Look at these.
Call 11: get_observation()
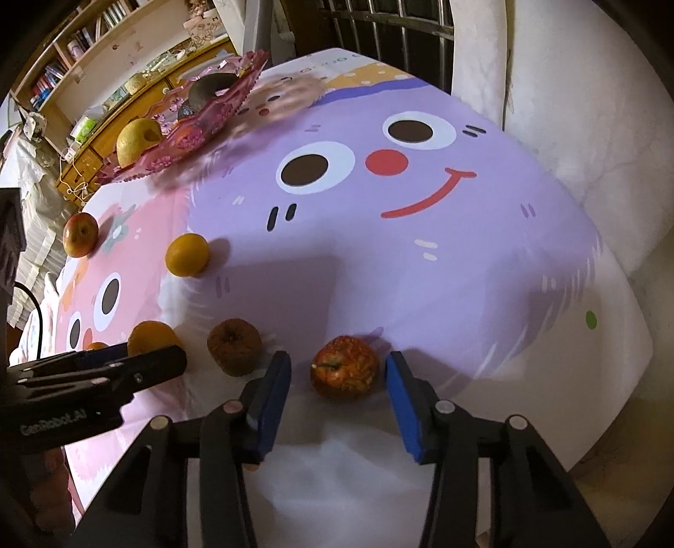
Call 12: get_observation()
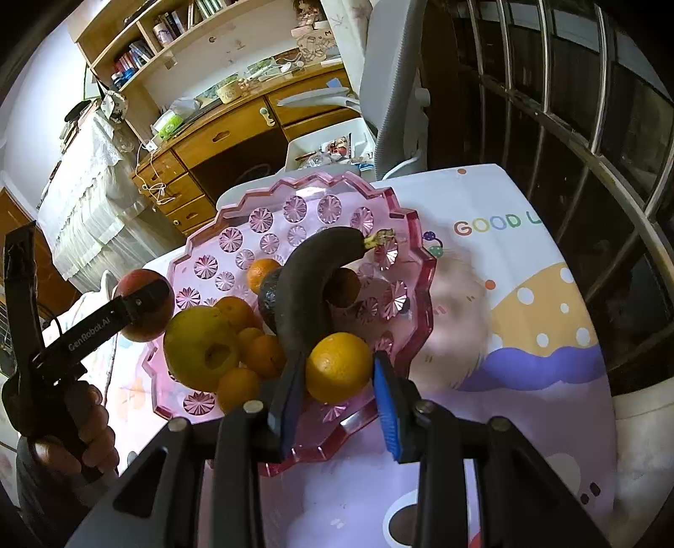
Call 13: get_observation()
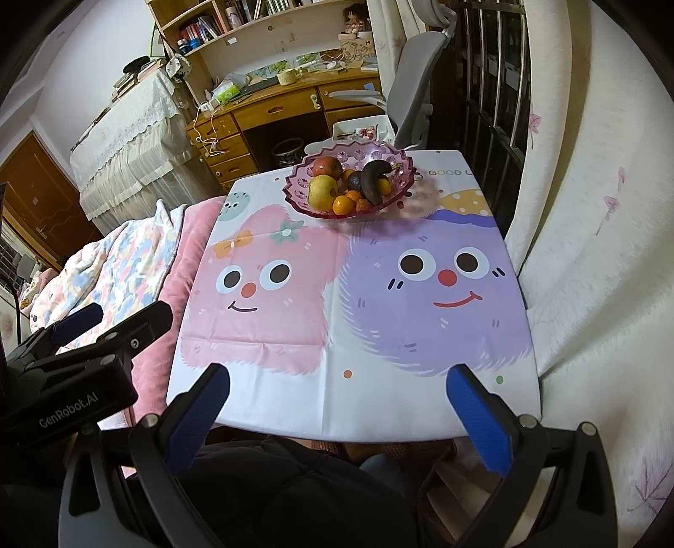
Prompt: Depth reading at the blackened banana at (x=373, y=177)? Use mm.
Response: 468

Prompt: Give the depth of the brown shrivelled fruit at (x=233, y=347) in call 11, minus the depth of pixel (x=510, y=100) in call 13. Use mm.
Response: -272

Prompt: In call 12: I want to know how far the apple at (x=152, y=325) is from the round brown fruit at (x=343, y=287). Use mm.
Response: 167

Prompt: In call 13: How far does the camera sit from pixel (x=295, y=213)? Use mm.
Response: 569

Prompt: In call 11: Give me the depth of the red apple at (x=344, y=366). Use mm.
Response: 109

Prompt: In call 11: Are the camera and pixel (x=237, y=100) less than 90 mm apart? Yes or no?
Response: No.

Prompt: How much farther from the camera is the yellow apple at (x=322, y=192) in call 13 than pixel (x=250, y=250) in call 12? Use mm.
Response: 179

